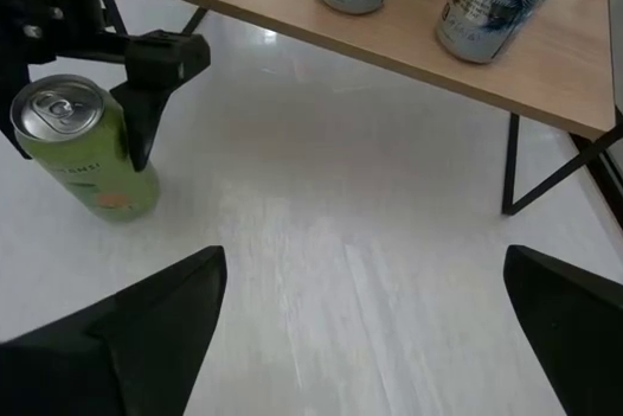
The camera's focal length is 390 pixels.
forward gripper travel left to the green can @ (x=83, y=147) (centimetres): 14.2
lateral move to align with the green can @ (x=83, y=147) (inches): left 6.7
